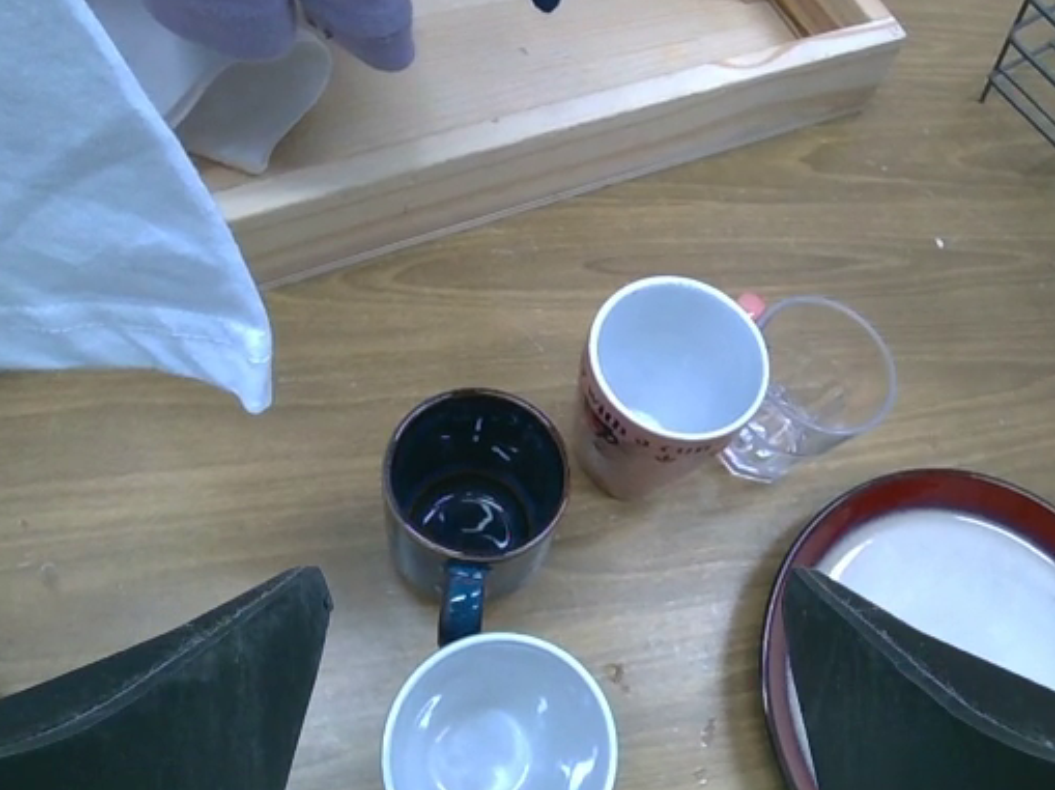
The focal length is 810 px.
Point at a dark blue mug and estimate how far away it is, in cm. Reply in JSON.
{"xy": [473, 457], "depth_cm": 32.0}
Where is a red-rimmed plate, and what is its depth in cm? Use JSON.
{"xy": [958, 550], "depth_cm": 36.7}
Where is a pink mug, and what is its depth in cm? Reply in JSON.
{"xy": [672, 378], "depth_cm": 35.2}
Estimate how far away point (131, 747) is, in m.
0.088
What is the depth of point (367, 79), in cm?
42.3
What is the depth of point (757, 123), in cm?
45.0
